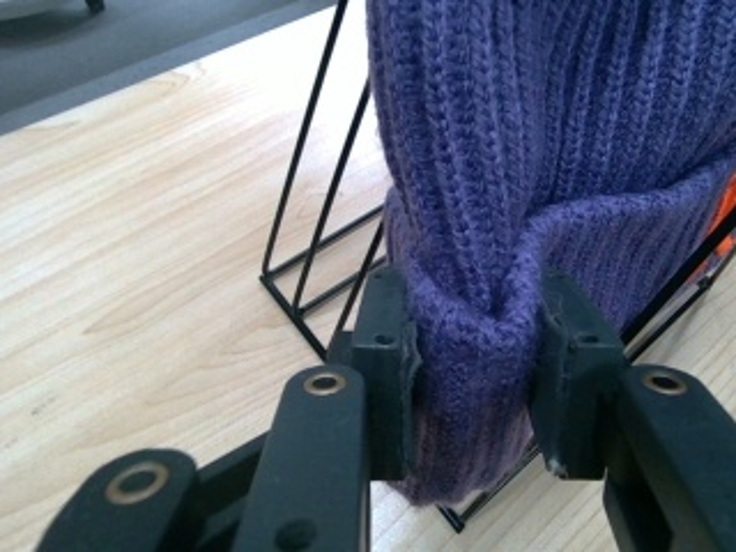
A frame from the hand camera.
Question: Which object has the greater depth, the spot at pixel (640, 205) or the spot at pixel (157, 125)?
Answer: the spot at pixel (157, 125)

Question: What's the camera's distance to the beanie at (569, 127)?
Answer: 3.2 inches

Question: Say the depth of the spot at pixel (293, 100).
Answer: 14.5 inches

